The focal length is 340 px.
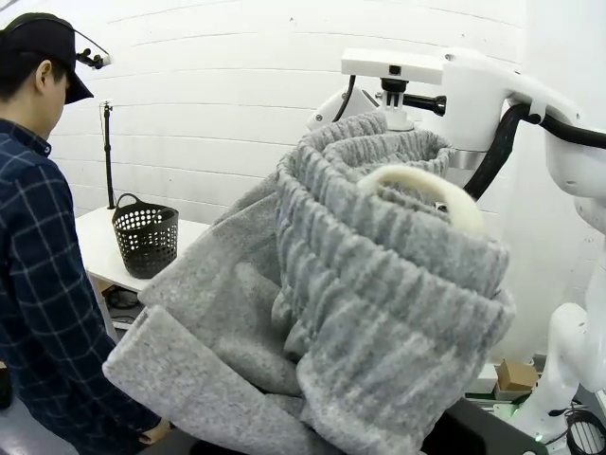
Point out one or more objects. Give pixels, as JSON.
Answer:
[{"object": "bunched training pants", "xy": [379, 285]}]

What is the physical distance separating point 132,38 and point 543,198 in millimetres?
2391

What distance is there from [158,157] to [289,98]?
32.41 inches

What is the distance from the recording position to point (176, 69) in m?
1.618

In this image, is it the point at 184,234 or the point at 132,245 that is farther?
the point at 184,234

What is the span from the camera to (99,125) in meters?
1.825

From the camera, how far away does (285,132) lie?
5.298 ft

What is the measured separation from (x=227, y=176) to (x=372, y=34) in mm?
1015

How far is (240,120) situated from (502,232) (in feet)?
4.685

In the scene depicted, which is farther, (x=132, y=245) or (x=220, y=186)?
(x=220, y=186)

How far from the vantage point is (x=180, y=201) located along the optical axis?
185.9 centimetres

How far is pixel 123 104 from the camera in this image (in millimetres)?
1745

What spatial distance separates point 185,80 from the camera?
5.340ft

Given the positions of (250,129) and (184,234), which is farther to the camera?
(250,129)

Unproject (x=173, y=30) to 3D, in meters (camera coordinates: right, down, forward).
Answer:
(-0.689, -1.086, 1.543)

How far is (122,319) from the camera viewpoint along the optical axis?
76.21 inches

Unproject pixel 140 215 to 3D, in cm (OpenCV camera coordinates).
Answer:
(-54.5, -5.5, 107.7)

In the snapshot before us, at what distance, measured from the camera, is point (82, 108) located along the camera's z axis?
1810 mm
